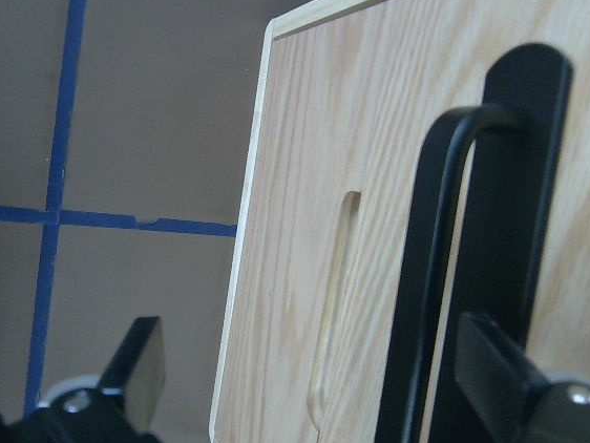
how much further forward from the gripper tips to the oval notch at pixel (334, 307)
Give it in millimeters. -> Approximately 86 millimeters.
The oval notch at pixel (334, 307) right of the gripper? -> Yes.
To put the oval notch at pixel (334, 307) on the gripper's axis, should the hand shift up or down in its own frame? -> Down.
